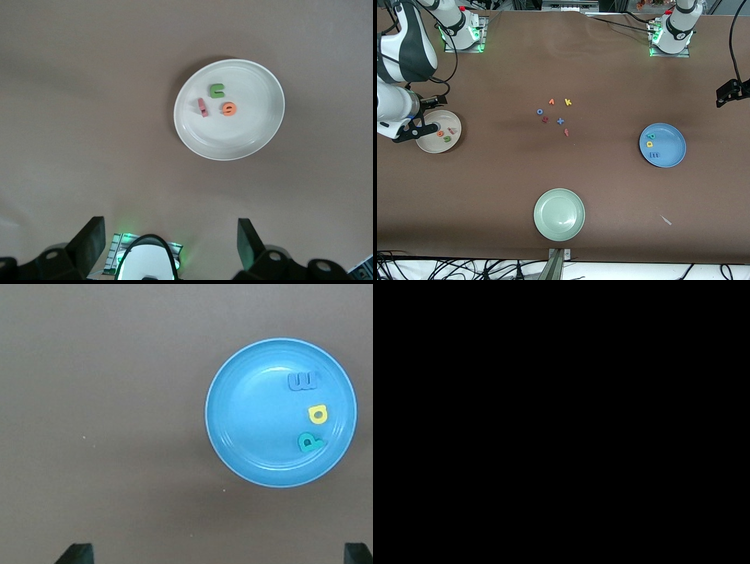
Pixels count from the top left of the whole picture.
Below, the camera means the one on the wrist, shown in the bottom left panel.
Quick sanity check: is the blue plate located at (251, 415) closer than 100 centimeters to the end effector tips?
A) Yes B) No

A) Yes

